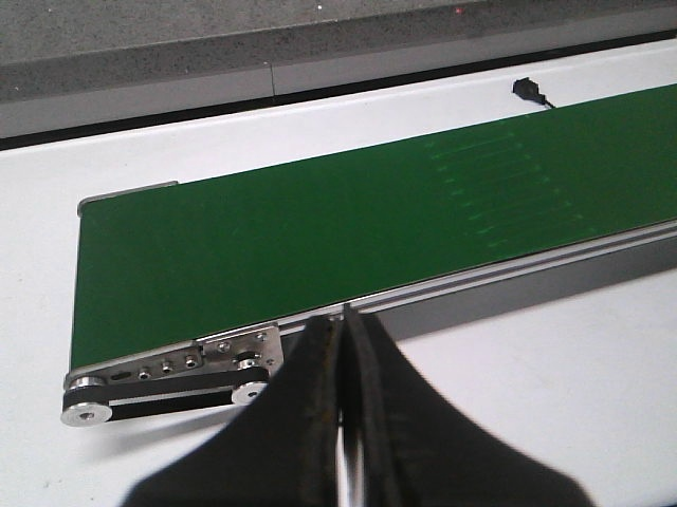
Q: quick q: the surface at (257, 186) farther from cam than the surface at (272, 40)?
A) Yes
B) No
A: B
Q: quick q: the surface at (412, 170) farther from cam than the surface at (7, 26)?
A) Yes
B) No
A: B
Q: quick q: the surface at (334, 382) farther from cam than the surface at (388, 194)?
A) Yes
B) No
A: B
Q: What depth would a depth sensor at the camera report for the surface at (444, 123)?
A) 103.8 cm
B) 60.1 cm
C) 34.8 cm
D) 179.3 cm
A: B
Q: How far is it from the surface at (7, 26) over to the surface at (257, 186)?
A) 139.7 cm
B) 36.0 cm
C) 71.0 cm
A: B
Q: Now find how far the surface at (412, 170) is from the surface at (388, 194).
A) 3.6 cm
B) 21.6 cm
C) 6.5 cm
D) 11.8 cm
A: A
